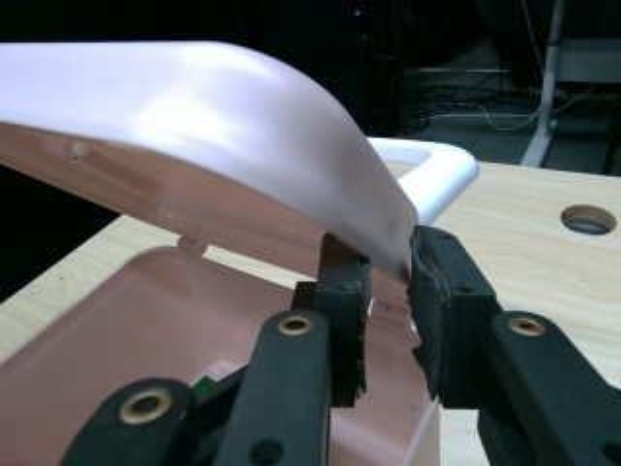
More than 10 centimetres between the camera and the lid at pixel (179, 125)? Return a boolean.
false
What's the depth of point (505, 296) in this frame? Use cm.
34.8 centimetres
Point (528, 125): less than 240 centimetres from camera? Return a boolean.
true
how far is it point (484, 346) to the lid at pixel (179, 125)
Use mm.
63 millimetres
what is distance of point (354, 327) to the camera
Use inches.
3.0 inches
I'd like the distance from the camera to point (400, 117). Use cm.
178.2 centimetres
